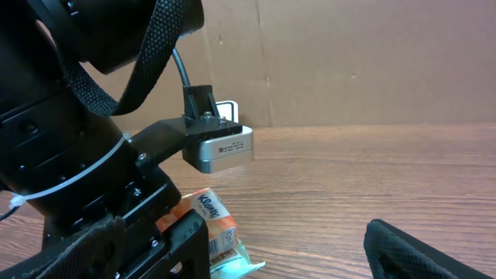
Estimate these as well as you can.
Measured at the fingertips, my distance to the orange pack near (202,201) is 11 cm.
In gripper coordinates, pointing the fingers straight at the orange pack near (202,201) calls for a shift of 3 cm to the left and 6 cm down.
